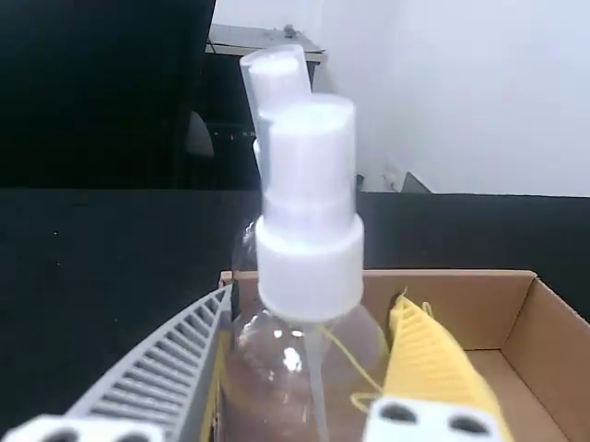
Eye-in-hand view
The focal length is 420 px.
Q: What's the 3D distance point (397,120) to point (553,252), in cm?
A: 117.1
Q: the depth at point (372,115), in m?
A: 1.622
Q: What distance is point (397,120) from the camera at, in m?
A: 1.443
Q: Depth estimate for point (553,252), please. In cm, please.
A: 34.2
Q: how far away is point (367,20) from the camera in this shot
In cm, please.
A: 156.8
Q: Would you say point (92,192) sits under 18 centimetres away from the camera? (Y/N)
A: N
